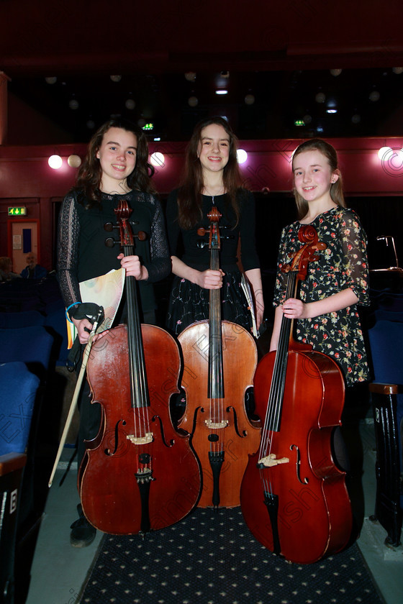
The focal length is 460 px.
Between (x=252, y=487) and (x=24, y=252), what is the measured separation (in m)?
9.69

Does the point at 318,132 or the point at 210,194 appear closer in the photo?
the point at 210,194

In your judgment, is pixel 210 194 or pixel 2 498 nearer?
pixel 2 498

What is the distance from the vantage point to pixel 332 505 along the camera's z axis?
1381 mm

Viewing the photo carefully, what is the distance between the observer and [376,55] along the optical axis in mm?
6172

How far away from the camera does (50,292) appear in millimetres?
4973

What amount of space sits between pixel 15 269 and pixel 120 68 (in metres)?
5.31

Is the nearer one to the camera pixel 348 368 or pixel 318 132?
pixel 348 368

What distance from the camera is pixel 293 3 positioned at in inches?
235

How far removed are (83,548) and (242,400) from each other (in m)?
0.81

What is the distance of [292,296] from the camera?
1581 millimetres

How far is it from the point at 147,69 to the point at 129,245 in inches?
238

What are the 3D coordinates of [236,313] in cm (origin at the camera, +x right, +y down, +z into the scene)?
(15, 5, 193)

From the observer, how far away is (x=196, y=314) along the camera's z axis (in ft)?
6.35

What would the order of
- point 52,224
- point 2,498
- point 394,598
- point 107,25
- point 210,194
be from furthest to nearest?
point 52,224 > point 107,25 > point 210,194 > point 394,598 > point 2,498

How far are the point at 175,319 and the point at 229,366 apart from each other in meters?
0.36

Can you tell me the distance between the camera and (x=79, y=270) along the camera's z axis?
5.93 feet

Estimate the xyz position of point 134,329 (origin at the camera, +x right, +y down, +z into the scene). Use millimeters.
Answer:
(-230, 96, 1572)

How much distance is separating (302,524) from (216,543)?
1.50 feet

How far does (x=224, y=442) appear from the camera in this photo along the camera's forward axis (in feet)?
5.65

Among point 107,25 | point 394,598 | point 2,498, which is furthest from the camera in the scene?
point 107,25

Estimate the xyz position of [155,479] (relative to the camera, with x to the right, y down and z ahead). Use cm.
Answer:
(-16, 60, 154)

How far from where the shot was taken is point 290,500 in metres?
1.43
